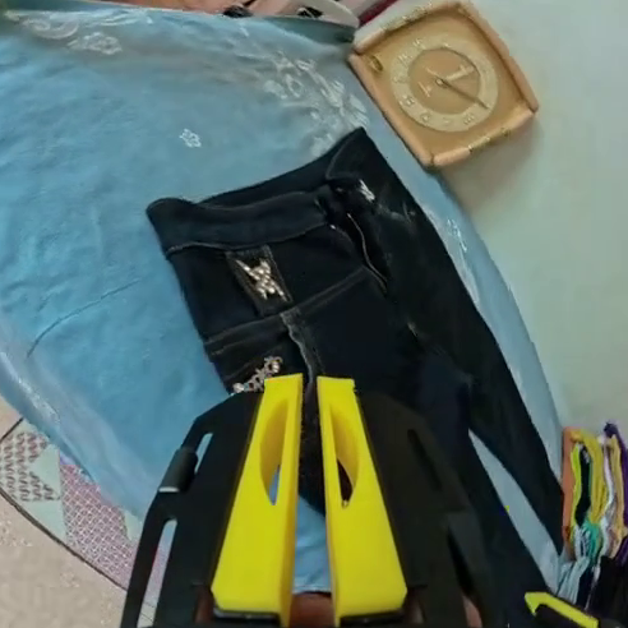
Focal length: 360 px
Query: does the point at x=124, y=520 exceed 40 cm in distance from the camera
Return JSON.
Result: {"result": true}
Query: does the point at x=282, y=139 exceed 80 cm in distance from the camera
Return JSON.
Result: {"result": false}
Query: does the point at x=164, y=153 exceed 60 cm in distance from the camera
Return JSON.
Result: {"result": false}
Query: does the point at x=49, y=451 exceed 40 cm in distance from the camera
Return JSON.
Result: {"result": true}
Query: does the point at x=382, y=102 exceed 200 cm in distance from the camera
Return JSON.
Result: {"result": false}
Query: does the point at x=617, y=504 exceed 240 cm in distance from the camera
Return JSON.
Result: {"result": false}
